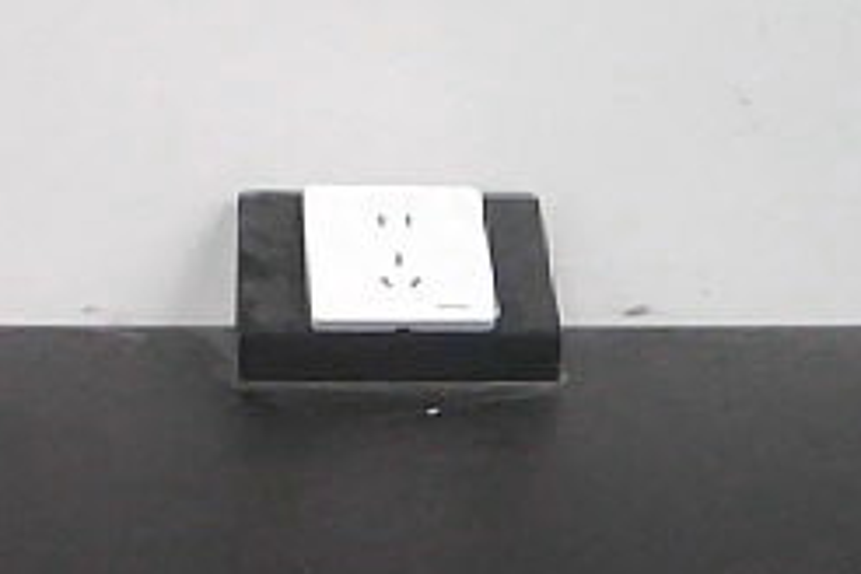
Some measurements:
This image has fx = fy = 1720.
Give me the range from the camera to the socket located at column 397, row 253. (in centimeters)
78.4 centimeters
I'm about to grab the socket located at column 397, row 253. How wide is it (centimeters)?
8.3 centimeters
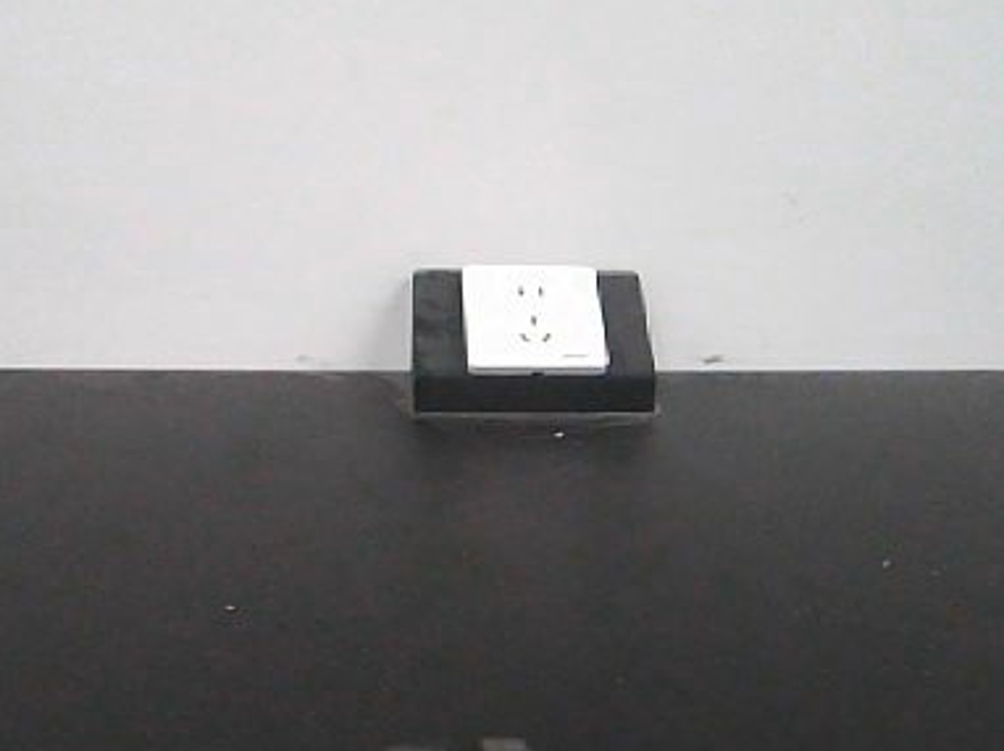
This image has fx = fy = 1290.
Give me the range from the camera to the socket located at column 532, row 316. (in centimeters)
78.2 centimeters
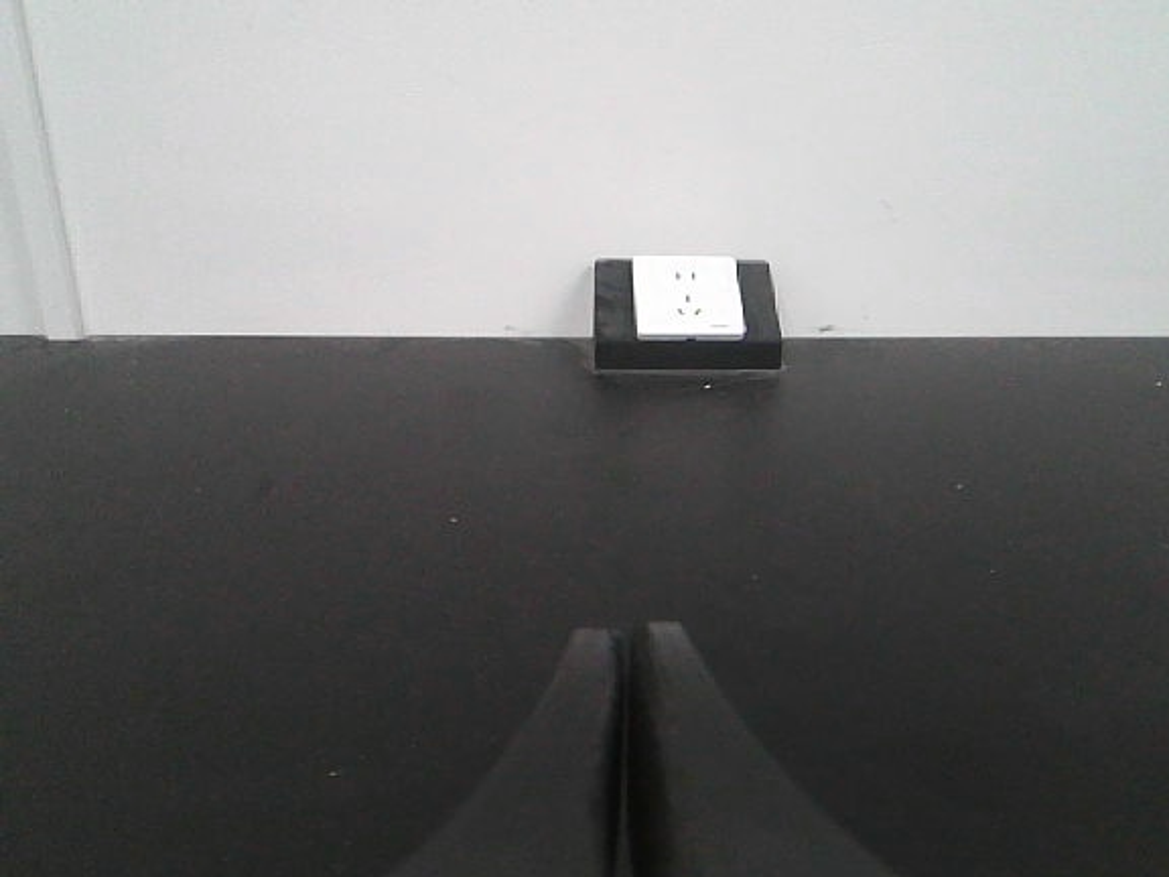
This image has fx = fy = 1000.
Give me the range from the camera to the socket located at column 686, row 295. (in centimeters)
78.3 centimeters
